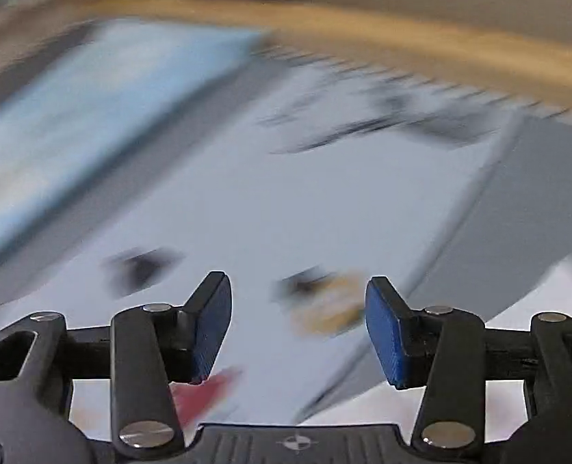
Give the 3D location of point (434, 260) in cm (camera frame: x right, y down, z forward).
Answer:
(10.9, 2.2, 36.7)

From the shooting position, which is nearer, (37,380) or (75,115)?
(37,380)

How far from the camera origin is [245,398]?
328 mm

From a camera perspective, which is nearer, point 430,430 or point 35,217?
point 430,430

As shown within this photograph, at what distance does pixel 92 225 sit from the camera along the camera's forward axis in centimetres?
50.9

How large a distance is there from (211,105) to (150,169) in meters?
0.13

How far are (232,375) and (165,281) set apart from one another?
11.8cm

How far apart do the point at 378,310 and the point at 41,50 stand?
117.5 cm

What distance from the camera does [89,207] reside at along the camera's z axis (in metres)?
0.54

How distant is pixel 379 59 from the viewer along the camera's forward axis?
0.58 m

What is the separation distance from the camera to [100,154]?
0.59 meters

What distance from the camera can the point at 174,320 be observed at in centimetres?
10.0

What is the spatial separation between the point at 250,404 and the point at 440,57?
0.41 meters

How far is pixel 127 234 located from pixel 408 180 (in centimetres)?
26.9

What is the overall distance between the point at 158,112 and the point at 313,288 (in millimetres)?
361

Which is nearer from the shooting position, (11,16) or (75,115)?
(75,115)

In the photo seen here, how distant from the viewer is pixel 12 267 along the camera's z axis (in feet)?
1.62

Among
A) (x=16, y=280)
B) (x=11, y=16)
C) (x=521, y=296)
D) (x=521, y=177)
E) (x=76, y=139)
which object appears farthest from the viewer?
(x=11, y=16)

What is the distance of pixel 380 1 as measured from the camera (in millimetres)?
981

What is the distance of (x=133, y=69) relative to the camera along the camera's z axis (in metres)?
0.72

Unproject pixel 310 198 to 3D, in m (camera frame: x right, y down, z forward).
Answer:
(0.022, -0.029, 0.452)

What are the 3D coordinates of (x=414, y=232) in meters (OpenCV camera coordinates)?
(0.100, 0.002, 0.391)

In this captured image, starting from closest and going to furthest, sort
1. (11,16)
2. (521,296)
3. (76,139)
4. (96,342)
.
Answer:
(96,342), (521,296), (76,139), (11,16)
